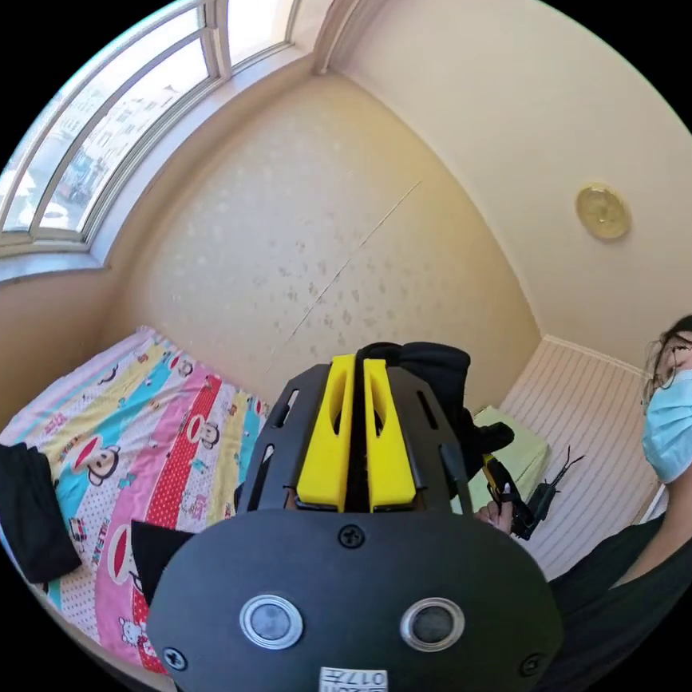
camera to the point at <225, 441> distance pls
Approximately 0.896 m.
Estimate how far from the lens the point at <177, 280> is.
Approximately 1.087 m.
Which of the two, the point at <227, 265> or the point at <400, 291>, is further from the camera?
The point at <400, 291>.
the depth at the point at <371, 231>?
Approximately 1.272 m.
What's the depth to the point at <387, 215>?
Approximately 1.260 m.
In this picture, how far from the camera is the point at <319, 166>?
Approximately 1.093 m.
